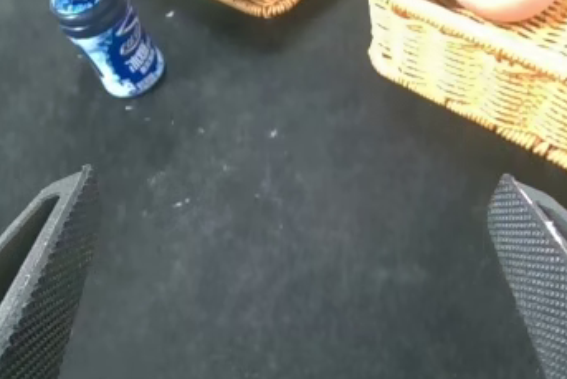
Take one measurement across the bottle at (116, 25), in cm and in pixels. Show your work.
Actual size ≈ 4.4 cm
Edge pixels: (82, 51), (135, 12)
Size in the image = √((135 - 82)² + (51 - 12)²) = 66 px
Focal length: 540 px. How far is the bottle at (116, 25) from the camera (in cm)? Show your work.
Distance from the camera = focal length · actual size / size in the image = 540 · 4.4 / 66 = 36.0 cm
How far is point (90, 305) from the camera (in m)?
0.325
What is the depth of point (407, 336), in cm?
26.5
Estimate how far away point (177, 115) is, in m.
0.377
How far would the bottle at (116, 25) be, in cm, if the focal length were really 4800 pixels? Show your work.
Distance from the camera = focal length · actual size / size in the image = 4800 · 4.4 / 66 = 320.0 cm
